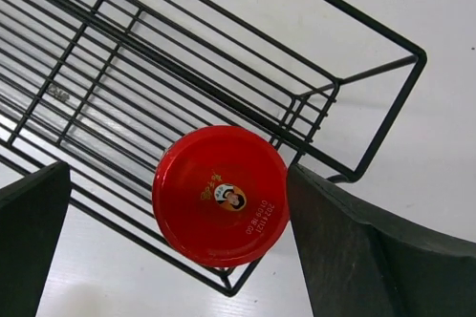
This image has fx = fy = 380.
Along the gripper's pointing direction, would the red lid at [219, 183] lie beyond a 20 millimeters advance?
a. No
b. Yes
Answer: a.
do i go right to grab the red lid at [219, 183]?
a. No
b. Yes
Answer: b.
